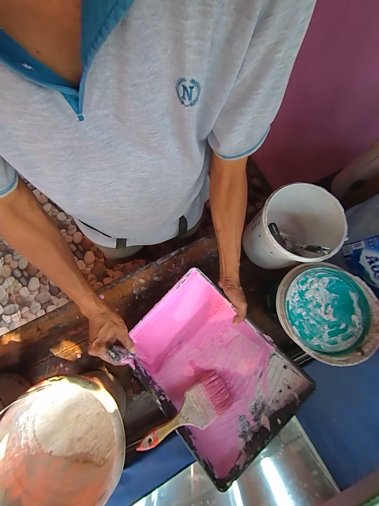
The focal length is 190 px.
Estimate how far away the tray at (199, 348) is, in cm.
43.3
